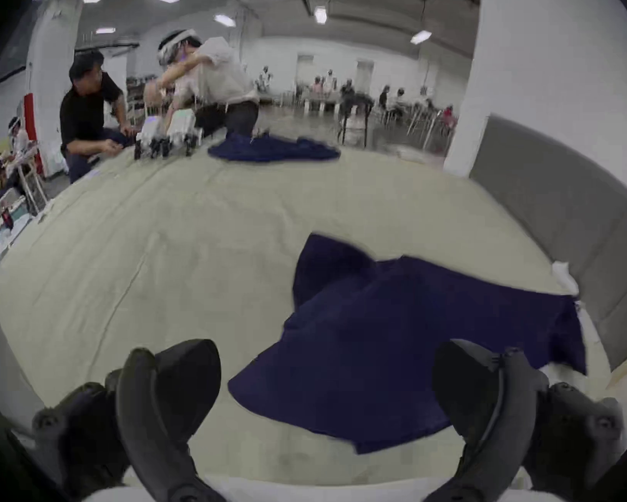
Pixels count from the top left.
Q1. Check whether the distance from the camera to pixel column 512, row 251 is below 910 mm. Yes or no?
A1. Yes.

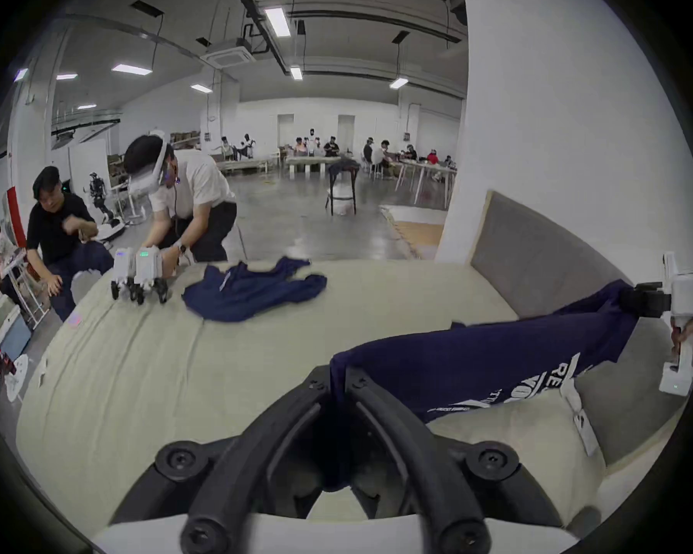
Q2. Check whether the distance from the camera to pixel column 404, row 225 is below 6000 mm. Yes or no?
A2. Yes.

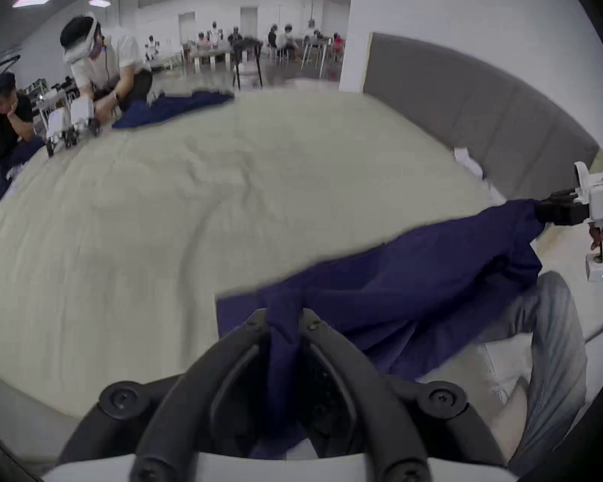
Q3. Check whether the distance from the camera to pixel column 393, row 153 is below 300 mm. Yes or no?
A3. No.

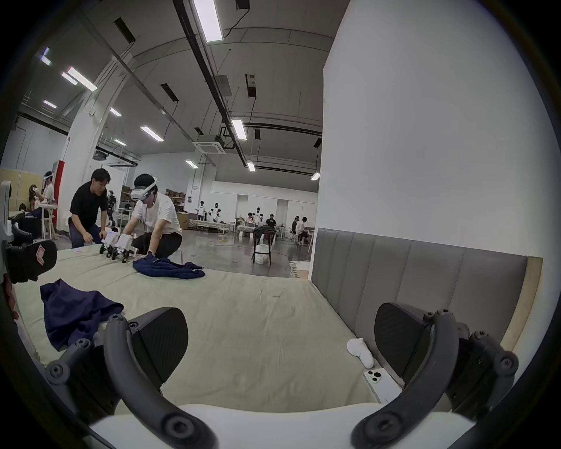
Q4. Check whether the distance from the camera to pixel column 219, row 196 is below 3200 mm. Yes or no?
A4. No.

